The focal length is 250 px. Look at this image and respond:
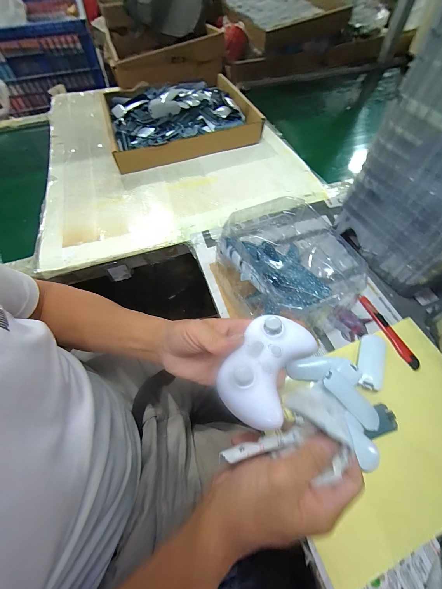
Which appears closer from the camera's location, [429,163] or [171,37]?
[429,163]

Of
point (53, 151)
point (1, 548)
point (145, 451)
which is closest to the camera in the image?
point (1, 548)

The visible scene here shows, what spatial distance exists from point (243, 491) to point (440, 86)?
1.458 feet

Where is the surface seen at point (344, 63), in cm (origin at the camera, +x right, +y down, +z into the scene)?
(48.8, -91.1, 97.0)

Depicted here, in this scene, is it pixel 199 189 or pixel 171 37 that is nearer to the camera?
pixel 199 189

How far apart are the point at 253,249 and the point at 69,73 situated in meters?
1.569

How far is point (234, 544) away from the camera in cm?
18.9

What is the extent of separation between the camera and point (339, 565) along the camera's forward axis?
252 millimetres

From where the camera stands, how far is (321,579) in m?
0.245

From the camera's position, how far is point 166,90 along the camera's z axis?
72.0cm

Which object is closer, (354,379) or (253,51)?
(354,379)

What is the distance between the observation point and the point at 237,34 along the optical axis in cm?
94.6

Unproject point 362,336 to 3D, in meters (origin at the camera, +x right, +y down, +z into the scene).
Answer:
(0.216, 0.064, 0.376)

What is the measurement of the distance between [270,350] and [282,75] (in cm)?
117.5

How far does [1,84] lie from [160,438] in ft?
4.178

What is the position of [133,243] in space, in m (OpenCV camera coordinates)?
(-0.170, -0.098, 0.477)

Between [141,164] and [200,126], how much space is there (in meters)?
0.198

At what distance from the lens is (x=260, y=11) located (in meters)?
0.913

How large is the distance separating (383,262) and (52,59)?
1.713 metres

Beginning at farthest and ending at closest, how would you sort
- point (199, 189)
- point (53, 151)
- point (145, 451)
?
point (53, 151) → point (199, 189) → point (145, 451)

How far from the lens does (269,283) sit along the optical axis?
37.0cm

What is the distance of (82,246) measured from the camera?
0.475m

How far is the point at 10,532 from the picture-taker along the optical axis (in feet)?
0.533
